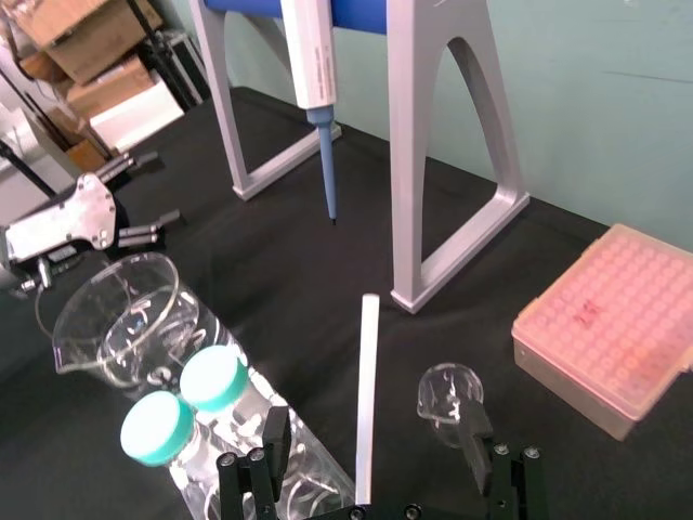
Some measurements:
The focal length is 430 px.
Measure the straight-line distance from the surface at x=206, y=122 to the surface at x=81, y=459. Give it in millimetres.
Approximately 532 mm.

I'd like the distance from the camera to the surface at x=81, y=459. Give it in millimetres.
The surface at x=81, y=459 sits about 358 mm away.

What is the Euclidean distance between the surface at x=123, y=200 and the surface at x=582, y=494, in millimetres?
The distance is about 641 mm.

